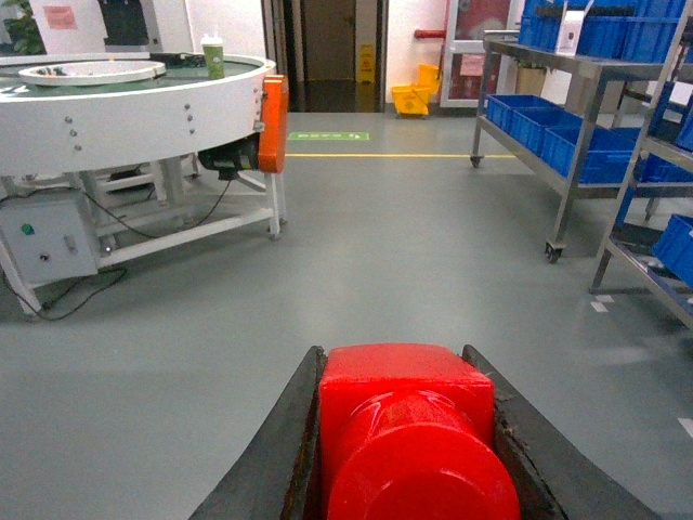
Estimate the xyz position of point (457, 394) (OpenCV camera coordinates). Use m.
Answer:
(0.019, 0.023, 0.079)

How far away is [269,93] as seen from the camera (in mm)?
1953

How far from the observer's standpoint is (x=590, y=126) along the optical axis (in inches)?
71.63

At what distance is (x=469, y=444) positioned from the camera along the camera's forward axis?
64 mm

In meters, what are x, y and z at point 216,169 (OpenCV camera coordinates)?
(-0.645, -0.478, 2.057)

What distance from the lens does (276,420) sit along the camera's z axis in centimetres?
7.1

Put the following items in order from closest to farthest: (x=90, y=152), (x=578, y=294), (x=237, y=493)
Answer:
(x=237, y=493)
(x=90, y=152)
(x=578, y=294)

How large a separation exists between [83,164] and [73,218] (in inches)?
9.88

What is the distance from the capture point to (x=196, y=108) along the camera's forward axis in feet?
5.353

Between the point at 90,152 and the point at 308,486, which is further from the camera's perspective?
the point at 90,152

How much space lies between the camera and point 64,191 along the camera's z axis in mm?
1670

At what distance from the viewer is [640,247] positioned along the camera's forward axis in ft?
6.035

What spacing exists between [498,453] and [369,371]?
0.088 ft

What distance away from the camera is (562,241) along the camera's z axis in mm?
2104

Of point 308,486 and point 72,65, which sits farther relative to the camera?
point 72,65

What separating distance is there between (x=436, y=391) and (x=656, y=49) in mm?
2346

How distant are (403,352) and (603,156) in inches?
87.02

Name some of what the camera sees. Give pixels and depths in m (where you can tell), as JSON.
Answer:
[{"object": "shelf", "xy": [590, 108]}, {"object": "red block", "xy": [406, 416], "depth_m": 0.069}]
